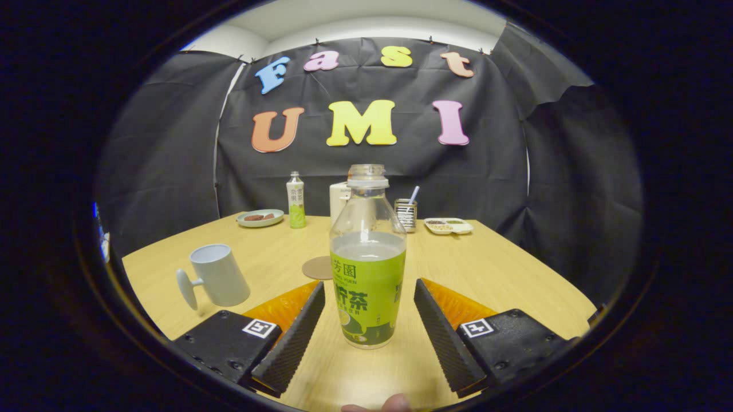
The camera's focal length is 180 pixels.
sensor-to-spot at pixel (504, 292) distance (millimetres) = 219
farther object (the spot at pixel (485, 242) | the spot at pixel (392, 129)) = spot at pixel (392, 129)
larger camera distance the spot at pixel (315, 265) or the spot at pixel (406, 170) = spot at pixel (406, 170)
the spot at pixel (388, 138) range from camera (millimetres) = 786
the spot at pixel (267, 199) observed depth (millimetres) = 861
